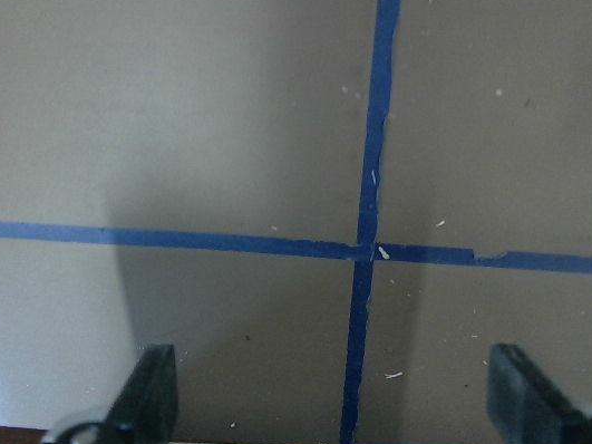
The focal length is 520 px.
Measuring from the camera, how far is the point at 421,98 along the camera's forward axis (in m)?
0.240

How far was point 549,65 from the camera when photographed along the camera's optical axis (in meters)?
0.229

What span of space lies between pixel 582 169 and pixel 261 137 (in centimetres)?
15.3

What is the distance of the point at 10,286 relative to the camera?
303mm

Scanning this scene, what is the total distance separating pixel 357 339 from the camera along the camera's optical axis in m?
0.294

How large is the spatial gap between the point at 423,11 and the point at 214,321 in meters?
0.194

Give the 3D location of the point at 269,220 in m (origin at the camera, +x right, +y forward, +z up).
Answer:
(-0.014, 0.271, 0.001)

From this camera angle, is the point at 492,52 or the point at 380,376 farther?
the point at 380,376

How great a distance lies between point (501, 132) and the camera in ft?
0.794

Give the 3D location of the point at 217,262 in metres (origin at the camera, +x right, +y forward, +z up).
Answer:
(-0.042, 0.283, -0.022)

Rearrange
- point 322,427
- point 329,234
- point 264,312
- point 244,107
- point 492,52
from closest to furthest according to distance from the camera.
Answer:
point 492,52 → point 244,107 → point 329,234 → point 264,312 → point 322,427

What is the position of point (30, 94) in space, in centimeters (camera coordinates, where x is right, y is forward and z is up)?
(-13.1, 25.7, 6.3)

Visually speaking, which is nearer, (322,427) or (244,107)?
(244,107)

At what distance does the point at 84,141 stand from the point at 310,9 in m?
0.130

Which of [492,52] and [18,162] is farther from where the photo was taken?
[18,162]

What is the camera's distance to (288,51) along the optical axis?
0.237 metres

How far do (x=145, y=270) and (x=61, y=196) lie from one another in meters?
0.059

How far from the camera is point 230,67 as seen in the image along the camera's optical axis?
0.243 m

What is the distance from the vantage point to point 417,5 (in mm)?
225

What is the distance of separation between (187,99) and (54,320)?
0.160 meters

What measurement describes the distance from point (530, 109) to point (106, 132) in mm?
203

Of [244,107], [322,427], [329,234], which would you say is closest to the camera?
[244,107]

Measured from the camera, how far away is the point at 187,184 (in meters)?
0.268
